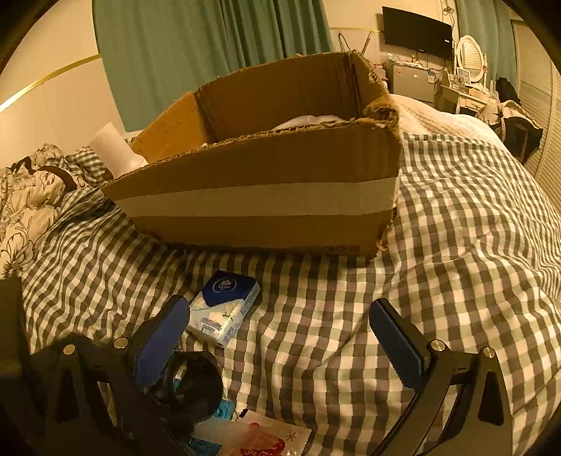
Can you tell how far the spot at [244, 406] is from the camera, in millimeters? Depth: 141 millimeters.
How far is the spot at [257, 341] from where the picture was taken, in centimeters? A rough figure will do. It's 17 centimeters away.
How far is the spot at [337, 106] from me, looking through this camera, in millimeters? The camera is 268 millimeters from the spot at [337, 106].
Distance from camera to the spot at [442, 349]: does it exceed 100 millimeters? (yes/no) no
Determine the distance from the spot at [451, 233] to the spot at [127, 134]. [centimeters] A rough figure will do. Straight line: 101 centimeters.
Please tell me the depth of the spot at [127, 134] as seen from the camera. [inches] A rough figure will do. It's 25 inches away.
